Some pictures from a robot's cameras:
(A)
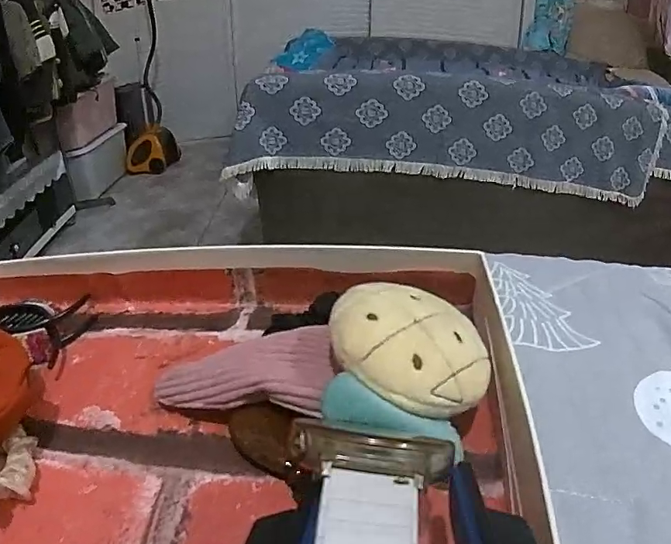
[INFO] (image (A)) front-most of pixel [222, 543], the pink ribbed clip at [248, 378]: pixel [222, 543]
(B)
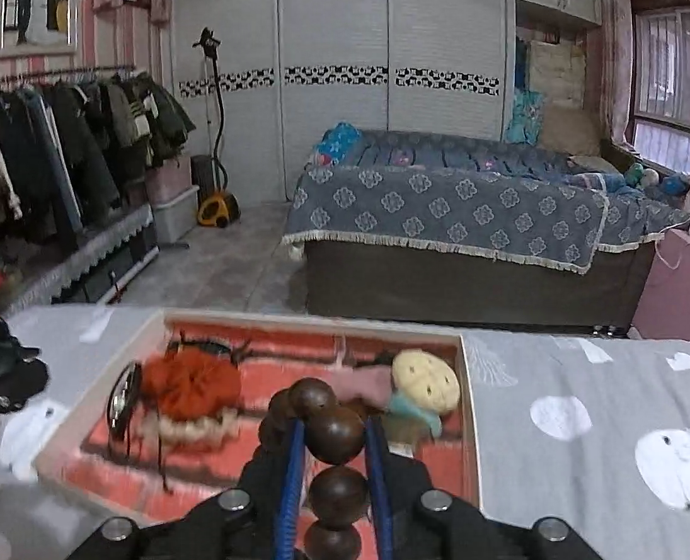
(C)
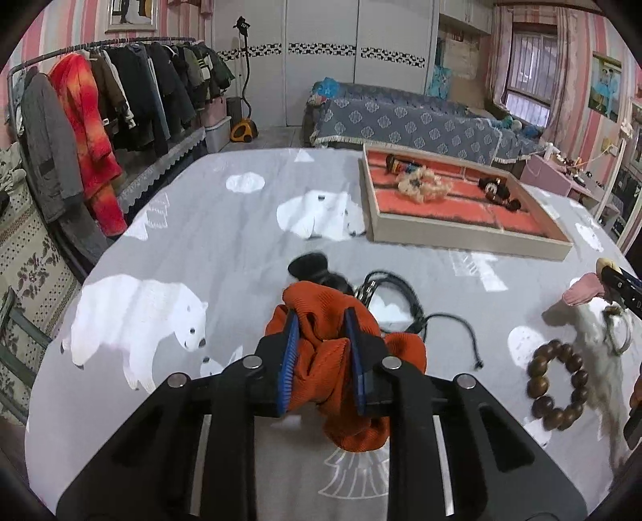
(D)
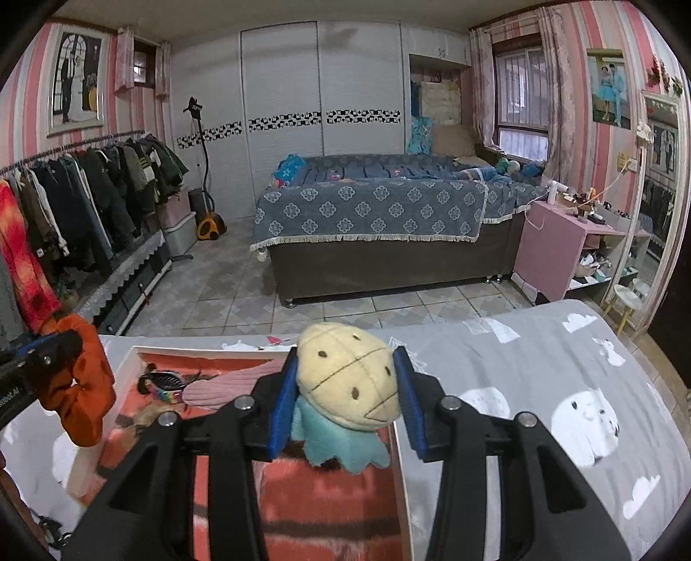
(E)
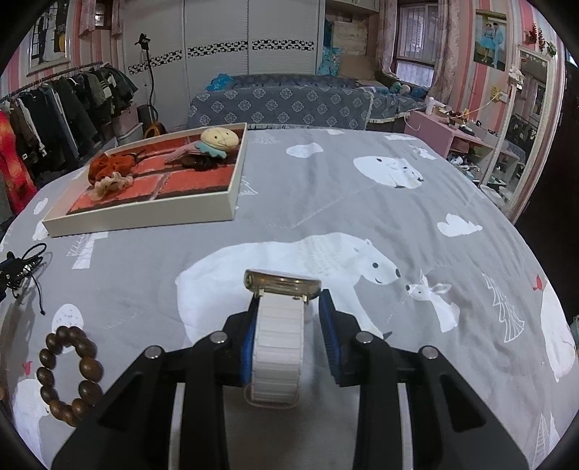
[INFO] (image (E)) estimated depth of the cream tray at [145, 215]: 0.7 ft
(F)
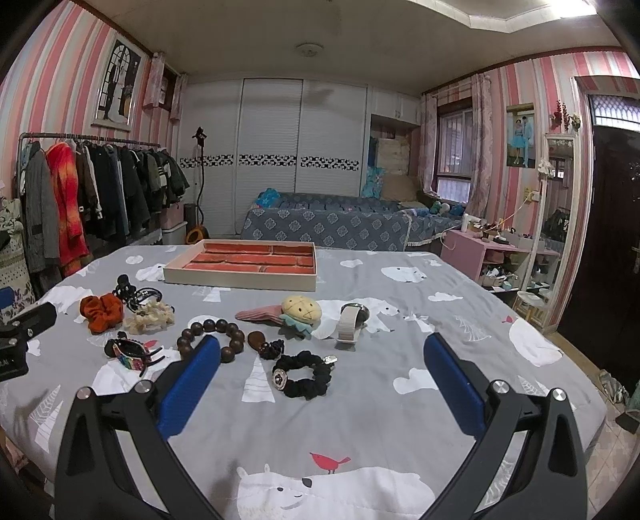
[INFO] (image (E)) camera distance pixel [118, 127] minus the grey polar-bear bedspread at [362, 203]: 5.2 ft
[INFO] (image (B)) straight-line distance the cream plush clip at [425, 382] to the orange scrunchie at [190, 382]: 0.6 ft
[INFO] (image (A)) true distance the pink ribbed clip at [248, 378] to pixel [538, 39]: 11.4 ft
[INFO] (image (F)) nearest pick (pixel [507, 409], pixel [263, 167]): pixel [507, 409]
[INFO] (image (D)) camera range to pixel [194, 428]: 0.2 ft
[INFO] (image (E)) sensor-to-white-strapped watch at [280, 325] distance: 0.3 ft
